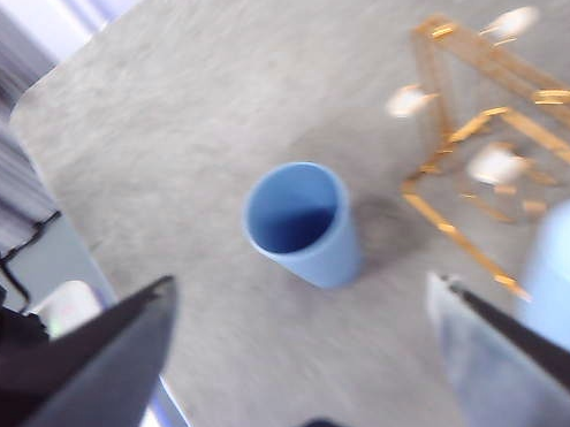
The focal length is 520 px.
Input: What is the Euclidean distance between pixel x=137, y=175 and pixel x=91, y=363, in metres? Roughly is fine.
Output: Just about 0.55 metres.
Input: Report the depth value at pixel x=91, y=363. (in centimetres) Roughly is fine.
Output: Estimated at 9 centimetres.
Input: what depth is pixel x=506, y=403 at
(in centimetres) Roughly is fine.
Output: 10 centimetres from the camera.
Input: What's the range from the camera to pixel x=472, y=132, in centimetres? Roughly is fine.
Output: The depth is 49 centimetres.
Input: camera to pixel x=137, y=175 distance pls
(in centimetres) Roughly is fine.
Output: It's roughly 61 centimetres from the lens.
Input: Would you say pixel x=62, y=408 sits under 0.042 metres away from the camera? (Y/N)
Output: N.
